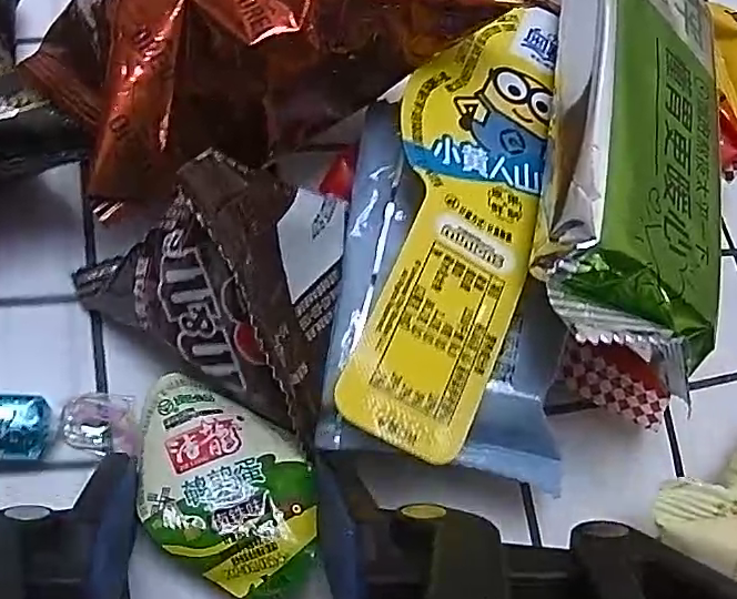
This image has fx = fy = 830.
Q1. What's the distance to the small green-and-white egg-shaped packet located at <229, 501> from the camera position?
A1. 5.6 inches.

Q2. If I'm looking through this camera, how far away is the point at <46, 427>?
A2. 6.1 inches.

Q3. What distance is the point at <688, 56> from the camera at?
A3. 7.4 inches.

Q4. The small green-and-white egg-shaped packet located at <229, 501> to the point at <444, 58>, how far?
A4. 4.2 inches.

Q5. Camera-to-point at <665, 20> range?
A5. 7.3 inches.

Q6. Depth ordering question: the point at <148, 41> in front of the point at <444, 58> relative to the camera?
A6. Yes.

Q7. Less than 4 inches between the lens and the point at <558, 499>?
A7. No.

